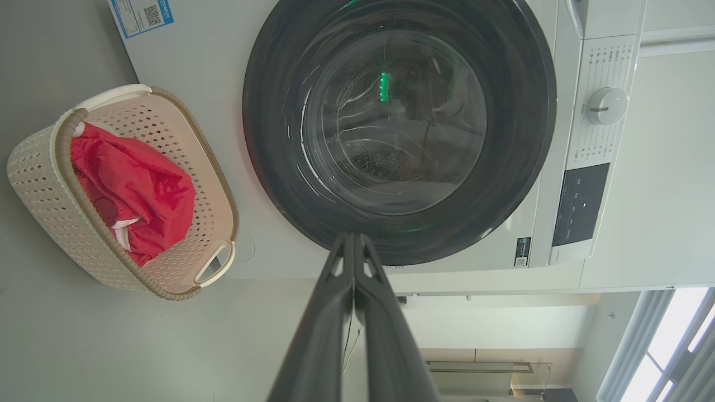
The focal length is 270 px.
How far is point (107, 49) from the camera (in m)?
0.382
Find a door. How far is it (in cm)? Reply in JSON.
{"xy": [399, 128], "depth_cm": 41.9}
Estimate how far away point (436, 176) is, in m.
0.427
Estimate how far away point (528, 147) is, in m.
0.348
